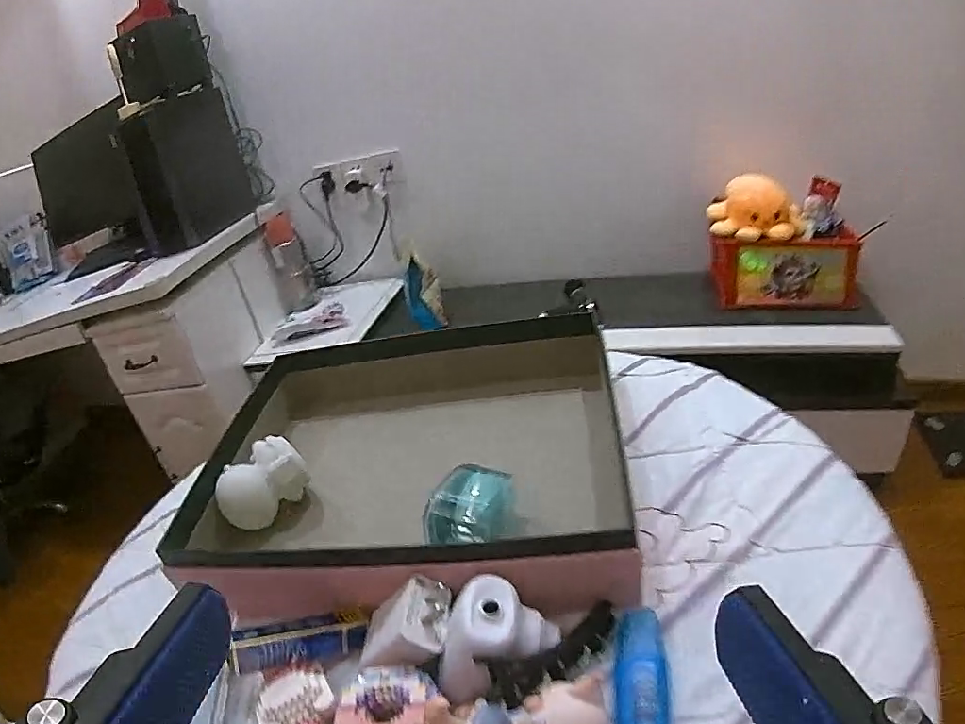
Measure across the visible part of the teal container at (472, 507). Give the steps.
Actual span ~ 5.1 cm
Opposite edges: (424, 511), (516, 496)
Span in pixels = sqrt((516 - 424)**2 + (511 - 496)**2) = 93 px
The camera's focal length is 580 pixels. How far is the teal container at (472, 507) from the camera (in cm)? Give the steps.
Depth = focal length * actual span / span in pixels = 580 * 5.1 / 93 = 31.8 cm
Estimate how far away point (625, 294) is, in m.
1.281
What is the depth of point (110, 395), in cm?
216.1
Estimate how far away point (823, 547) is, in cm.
28.4
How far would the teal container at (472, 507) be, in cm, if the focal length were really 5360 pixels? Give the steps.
Depth = focal length * actual span / span in pixels = 5360 * 5.1 / 93 = 293.9 cm
